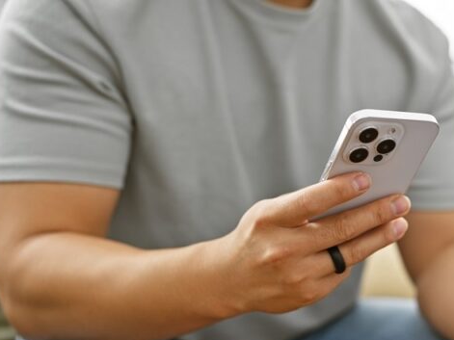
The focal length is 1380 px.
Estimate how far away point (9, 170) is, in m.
1.407
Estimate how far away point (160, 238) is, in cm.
151.9
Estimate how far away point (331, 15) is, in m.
1.594
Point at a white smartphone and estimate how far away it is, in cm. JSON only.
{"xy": [381, 152], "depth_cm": 124.7}
